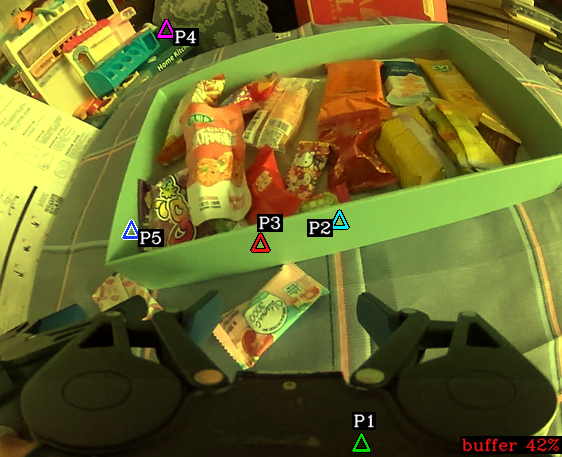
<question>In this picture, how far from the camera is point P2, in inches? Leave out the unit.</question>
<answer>6</answer>
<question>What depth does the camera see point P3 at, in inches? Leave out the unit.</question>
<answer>6</answer>
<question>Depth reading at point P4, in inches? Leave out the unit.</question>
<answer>32</answer>
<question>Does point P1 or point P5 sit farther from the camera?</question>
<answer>point P5</answer>
